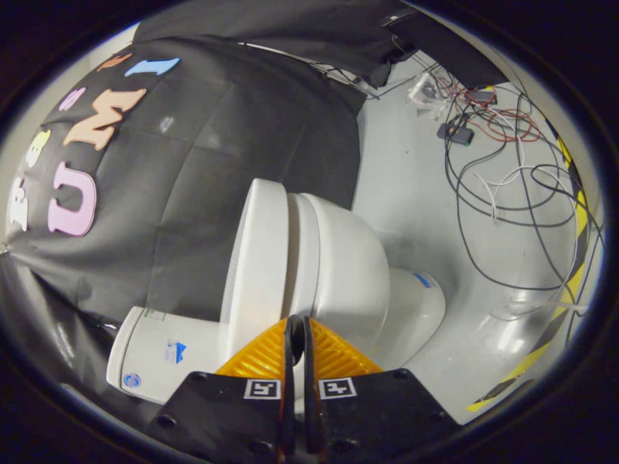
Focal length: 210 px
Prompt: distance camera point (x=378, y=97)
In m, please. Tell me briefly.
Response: 0.900 m.

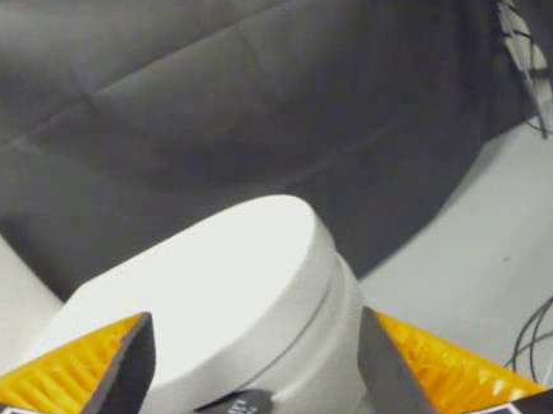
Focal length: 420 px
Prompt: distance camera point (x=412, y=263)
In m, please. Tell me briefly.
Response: 0.896 m.

